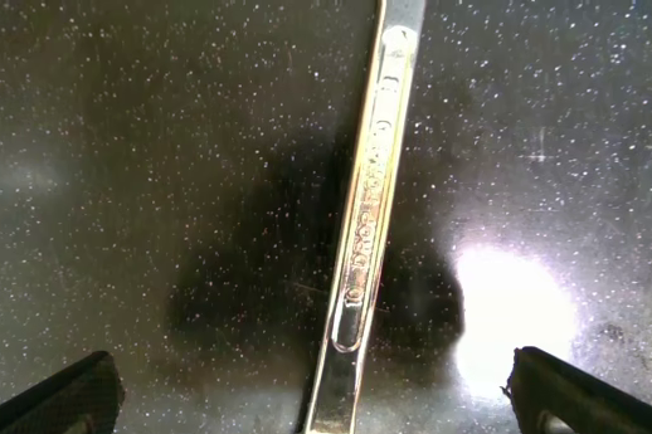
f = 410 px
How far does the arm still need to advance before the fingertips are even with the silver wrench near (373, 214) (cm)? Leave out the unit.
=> 3.4
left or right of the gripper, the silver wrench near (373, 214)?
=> right
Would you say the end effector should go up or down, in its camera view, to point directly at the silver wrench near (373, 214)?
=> up
